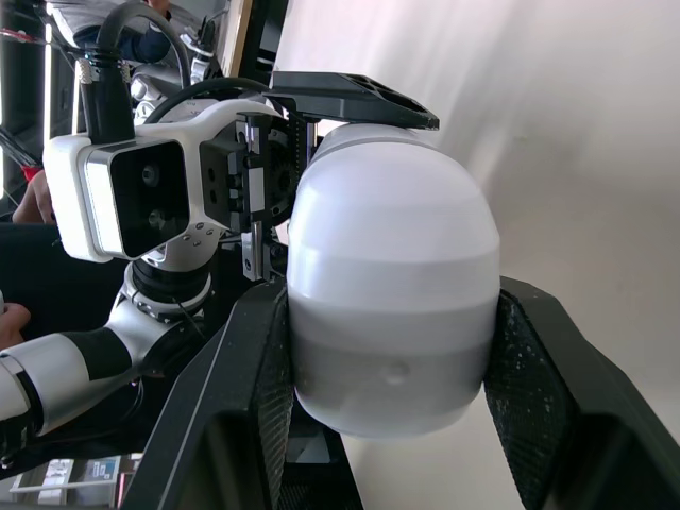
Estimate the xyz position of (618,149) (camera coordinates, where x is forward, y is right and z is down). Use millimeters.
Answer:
(115, 78, -30)

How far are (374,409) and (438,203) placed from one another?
1.59 inches

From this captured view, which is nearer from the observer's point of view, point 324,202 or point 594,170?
point 324,202

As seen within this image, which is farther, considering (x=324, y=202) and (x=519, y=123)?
(x=519, y=123)

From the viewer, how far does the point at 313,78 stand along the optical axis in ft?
0.457

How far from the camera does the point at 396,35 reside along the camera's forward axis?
11.08 inches

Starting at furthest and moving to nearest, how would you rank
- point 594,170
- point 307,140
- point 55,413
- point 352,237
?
point 55,413 → point 307,140 → point 594,170 → point 352,237

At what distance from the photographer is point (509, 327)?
7.5cm

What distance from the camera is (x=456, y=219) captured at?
0.075 meters

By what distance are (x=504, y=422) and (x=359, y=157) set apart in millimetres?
59

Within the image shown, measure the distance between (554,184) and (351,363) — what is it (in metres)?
0.100

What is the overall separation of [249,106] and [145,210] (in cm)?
8.0

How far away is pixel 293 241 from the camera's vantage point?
3.22 inches

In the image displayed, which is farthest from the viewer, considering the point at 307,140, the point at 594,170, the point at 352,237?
the point at 307,140

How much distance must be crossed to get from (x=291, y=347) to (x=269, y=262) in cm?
10.7

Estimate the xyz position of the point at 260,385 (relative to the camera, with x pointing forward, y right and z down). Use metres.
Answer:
(0.061, -0.012, 0.019)

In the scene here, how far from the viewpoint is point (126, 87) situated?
0.141 metres

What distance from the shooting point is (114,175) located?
5.14 inches

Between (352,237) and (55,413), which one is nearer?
(352,237)

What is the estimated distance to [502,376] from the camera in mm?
77

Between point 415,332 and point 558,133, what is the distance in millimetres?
103

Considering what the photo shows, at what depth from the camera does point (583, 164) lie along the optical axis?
126mm

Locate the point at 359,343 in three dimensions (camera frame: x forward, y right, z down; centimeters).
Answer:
(7.4, 0.3, 1.6)
